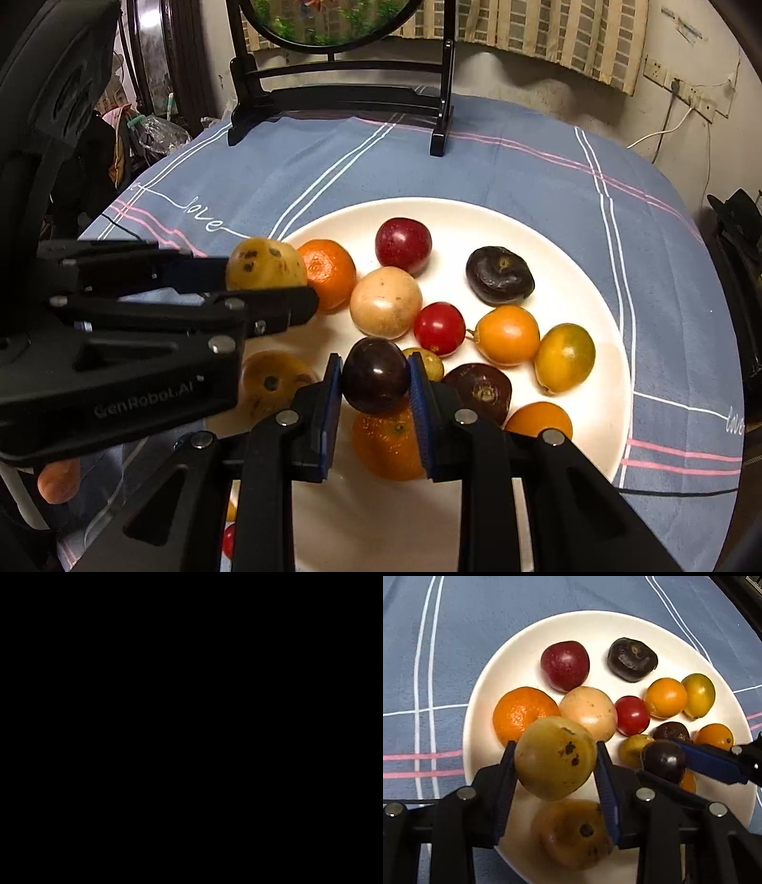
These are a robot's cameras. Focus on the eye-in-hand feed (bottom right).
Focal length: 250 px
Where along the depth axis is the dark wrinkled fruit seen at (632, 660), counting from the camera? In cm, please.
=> About 20.9 cm
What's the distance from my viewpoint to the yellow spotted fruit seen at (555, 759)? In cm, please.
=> About 9.4 cm
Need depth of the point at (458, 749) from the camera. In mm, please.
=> About 166 mm
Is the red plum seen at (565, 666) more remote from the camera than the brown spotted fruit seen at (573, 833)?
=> Yes
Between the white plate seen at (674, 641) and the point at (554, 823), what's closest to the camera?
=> The point at (554, 823)
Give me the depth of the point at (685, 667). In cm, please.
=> About 23.6 cm
